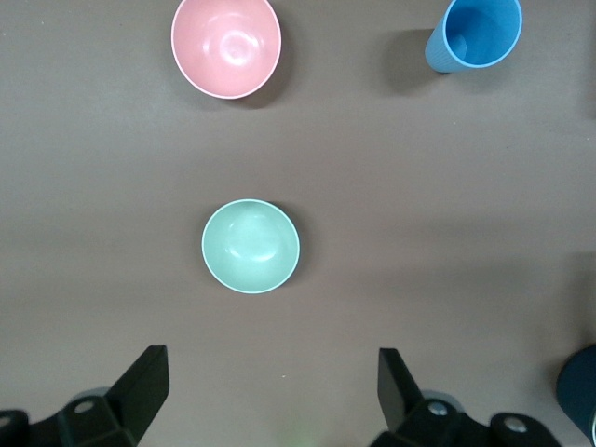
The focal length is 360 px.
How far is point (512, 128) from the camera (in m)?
0.498
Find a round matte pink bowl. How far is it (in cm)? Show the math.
Pixel: (226, 41)
Endpoints: (172, 49), (280, 49)
Size in the image = 280 - 172 = 108 px
Real size: about 13.5 cm
Depth = focal length * real size / size in the image = 360 * 13.5 / 108 = 45.0 cm
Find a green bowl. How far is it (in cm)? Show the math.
Pixel: (251, 244)
Endpoints: (202, 246), (299, 246)
Size in the image = 299 - 202 = 97 px
Real size: about 13.6 cm
Depth = focal length * real size / size in the image = 360 * 13.6 / 97 = 50.5 cm
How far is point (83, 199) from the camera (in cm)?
53.8
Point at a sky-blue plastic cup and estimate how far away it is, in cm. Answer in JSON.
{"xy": [477, 33], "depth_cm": 44.4}
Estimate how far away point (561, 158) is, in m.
0.504
